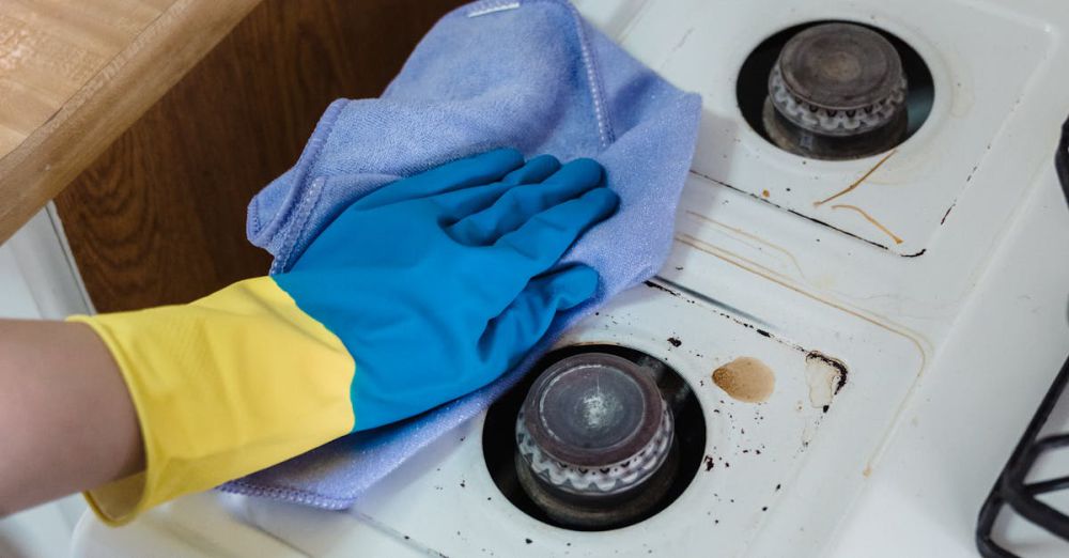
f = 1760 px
Input: Quick one: depth of the burner cap at <836, 93>, in cm? Tell me briefly.
Output: Maybe 89.2 centimeters.
Input: dist the black burner opening at <508, 435> to the yellow glove cuff at <222, 390>, in cm? Tell me briefly.
Output: My estimate is 14.8 centimeters.
Input: Estimate how far from the lens the black burner opening at <508, 435> is. In cm, please. Tell me briefly.
Output: It's roughly 83.5 centimeters from the lens.
Input: the depth at the blue rubber glove at <353, 325>, in cm? Tell me briefly.
Output: That's 80.2 centimeters.
Input: What's the camera's distance to the surface at <13, 28>, in cm? Tell me briefly.
Output: I'd say 87.4 centimeters.
Input: The yellow glove cuff — depth, in cm? Tell me briefly.
Output: Its depth is about 75.3 centimeters.
